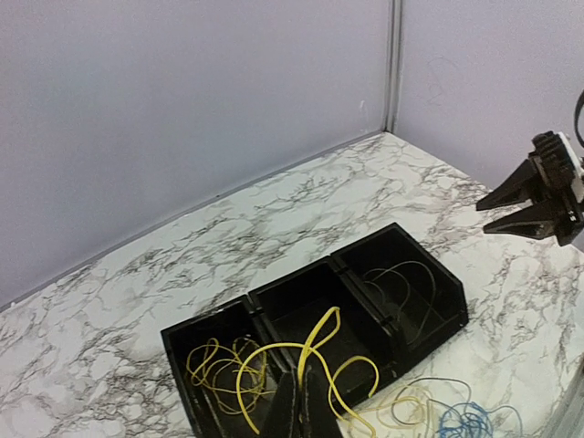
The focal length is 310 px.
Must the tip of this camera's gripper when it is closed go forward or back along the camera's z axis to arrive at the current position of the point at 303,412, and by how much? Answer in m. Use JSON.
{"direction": "back", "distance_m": 0.023}

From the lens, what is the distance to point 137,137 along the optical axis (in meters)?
0.500

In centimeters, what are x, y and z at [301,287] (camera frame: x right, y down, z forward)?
(0.5, 8.4, 41.0)

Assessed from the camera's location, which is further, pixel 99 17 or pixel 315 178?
pixel 315 178

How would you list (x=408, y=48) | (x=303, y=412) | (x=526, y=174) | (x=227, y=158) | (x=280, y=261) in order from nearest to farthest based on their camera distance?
1. (x=303, y=412)
2. (x=526, y=174)
3. (x=280, y=261)
4. (x=227, y=158)
5. (x=408, y=48)

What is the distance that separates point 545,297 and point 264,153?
645mm

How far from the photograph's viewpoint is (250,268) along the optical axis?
0.504m

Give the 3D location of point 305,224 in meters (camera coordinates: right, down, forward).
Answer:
(0.014, -0.001, 0.574)

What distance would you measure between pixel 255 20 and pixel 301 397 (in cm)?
61.5

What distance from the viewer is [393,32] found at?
68.0 centimetres

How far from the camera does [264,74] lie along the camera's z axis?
0.576 m

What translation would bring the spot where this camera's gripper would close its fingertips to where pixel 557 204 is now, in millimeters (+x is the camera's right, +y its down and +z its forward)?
(246, -72, 127)

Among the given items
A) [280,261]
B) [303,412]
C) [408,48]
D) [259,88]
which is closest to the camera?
[303,412]

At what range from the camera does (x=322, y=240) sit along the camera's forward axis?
0.541 meters

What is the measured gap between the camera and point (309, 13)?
21.44 inches

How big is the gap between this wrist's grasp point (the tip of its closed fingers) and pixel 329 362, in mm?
311

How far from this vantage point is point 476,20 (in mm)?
500

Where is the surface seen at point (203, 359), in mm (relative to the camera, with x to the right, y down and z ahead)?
(-128, 182, 376)

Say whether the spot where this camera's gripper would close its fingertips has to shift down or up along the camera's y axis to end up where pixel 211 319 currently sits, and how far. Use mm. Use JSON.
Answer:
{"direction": "down", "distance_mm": 63}

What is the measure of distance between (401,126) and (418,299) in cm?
59.9

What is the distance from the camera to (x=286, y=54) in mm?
577

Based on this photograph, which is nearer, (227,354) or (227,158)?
(227,354)

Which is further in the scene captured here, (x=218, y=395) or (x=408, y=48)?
(x=408, y=48)

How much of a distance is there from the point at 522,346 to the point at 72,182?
2.625ft

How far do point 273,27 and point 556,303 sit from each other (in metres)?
0.732

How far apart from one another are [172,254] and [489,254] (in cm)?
58.2

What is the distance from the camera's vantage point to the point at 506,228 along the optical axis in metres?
0.264
